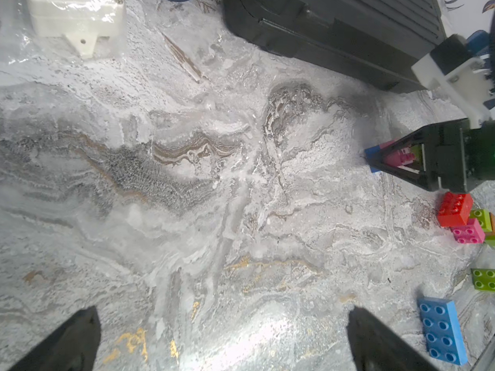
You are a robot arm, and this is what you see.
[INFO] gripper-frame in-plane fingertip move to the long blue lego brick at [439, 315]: Right: 26.0cm, then down: 19.8cm.
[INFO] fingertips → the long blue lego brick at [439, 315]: 36.0cm.
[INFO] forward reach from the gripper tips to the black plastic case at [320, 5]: 22.0cm.
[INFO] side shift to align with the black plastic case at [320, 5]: Right: 8.9cm.
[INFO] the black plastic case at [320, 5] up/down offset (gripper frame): Up: 10.8cm.
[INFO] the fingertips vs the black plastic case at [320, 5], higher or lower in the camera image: Lower.
